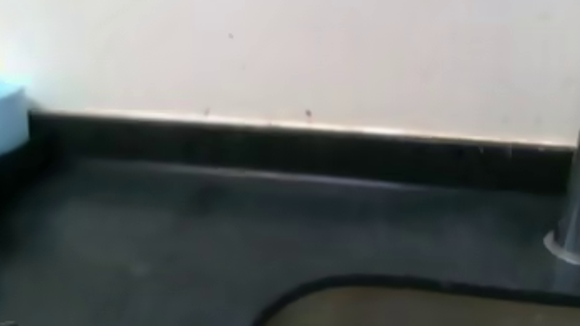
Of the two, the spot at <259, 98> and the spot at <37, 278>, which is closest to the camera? spot at <37, 278>
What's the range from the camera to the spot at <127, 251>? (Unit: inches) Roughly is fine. 16
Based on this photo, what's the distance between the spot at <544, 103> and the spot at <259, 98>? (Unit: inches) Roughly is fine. 10
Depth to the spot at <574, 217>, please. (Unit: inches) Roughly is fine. 15
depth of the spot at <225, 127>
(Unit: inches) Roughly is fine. 20
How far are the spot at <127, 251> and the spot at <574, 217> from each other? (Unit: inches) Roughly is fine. 13
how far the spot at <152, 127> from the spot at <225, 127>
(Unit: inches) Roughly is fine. 3
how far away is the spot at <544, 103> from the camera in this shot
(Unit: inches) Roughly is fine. 18
